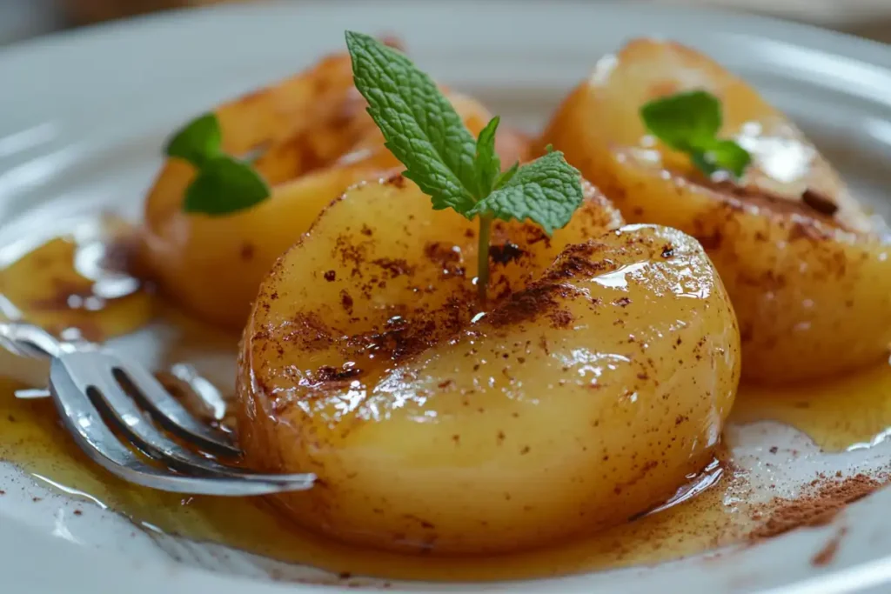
The baked pear half near <482, 372> — real length, in millimeters? -> 68 millimeters.
The mint sprig near <456, 151> — real length, in millimeters? -> 40 millimeters.
Using depth, how far is the baked pear half near <482, 372> from the mint sprig near <456, 151>, in millimeters? -> 36 millimeters.
